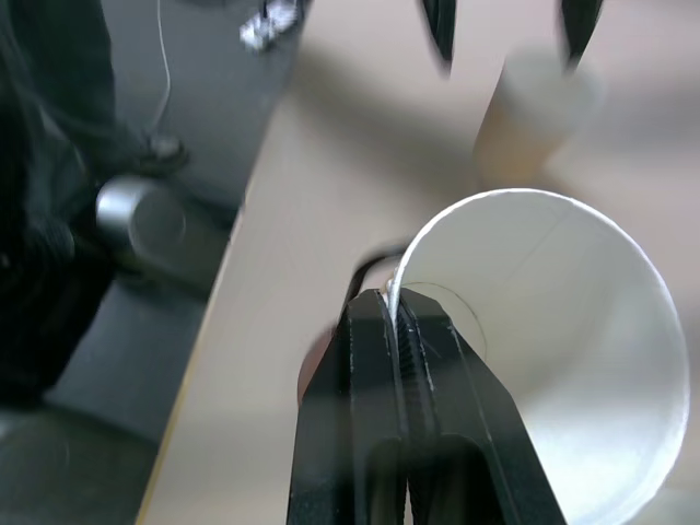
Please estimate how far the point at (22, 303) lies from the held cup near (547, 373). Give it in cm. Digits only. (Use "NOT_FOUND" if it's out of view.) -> 37.5
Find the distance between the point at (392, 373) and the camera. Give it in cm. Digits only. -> 6.5
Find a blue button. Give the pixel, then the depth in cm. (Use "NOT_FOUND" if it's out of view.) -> NOT_FOUND
